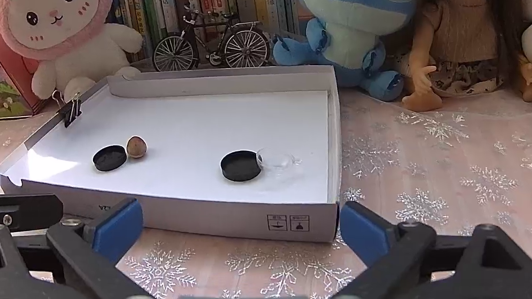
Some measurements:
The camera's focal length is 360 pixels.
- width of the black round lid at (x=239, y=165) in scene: 30 mm
